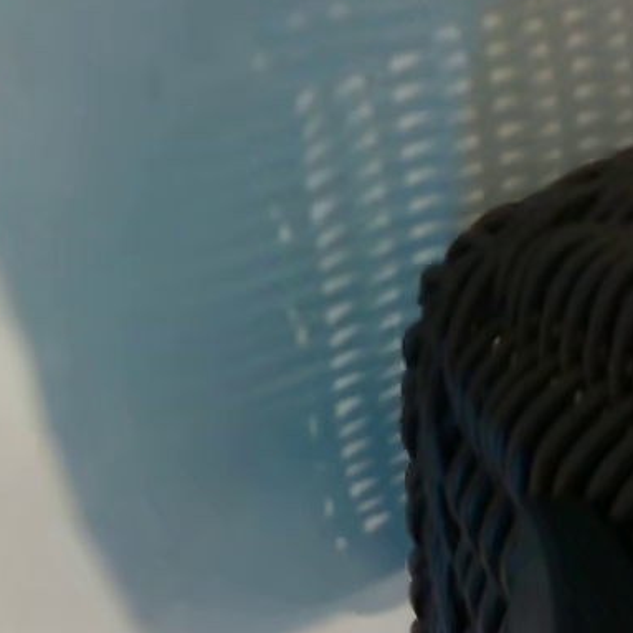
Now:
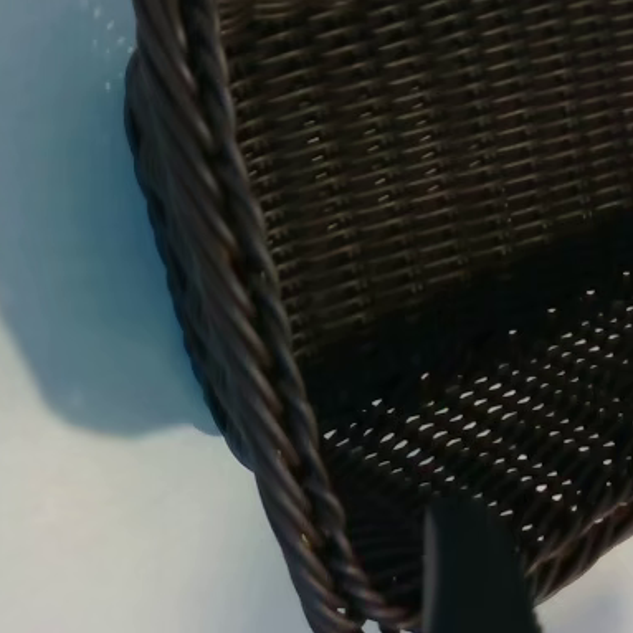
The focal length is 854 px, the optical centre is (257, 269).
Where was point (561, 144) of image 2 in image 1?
out of view
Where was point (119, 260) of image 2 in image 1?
[323, 403]
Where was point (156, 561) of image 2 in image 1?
out of view
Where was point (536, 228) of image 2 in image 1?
out of view
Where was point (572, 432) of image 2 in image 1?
out of view
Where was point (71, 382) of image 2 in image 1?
[230, 546]
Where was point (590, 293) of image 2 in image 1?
out of view
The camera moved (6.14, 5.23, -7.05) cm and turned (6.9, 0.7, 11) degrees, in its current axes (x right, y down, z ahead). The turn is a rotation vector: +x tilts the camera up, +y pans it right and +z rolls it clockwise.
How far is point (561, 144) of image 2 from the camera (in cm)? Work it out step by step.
Same point in image 1: out of view, so can't triangulate
Depth by eye ≈ 31.1 cm
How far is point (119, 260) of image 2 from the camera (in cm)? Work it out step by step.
Same point in image 1: (323, 403)
Lens distortion: small
With the camera's turn undone = (323, 403) rotated by (-6.9, -0.7, -11) degrees = (349, 495)
Parallax in y = 495 - 260 = 235 px
Pixels from centre = 495 - 269 = 226 px
Depth = (focal length × move down - pixels from centre × move ahead) / parallax = (854 × 5.23 - 226 × (-7.05)) / 235 = (4466.42 - (-1593.3)) / 235 = 6059.72 / 235 = 25.8 cm
